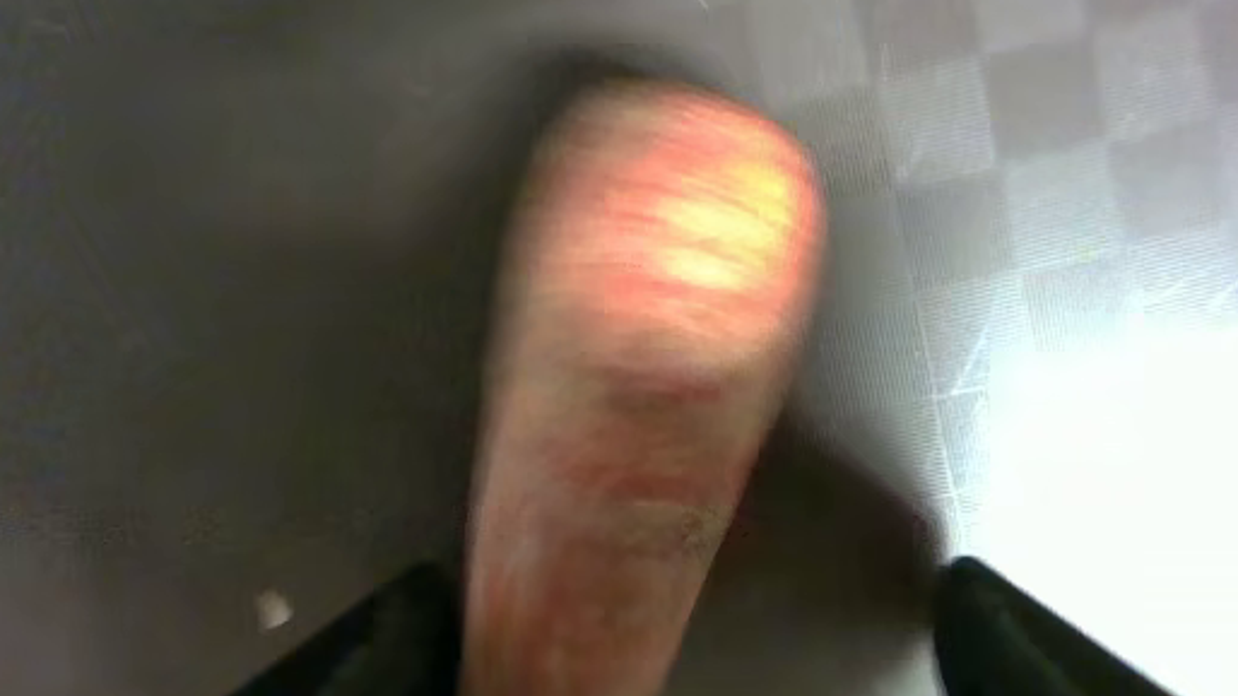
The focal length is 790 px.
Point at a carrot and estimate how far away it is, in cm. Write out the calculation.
Location: (658, 282)
Edges: (489, 397), (748, 472)
Size in the image = √((748 - 489)² + (472 - 397)²) = 270 px
Physical size ≈ 3.0 cm
Distance from the camera = focal length × physical size / size in the image = 790 × 3.0 / 270 = 8.8 cm
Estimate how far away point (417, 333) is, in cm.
9.7
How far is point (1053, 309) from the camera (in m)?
0.09
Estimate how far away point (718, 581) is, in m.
0.10
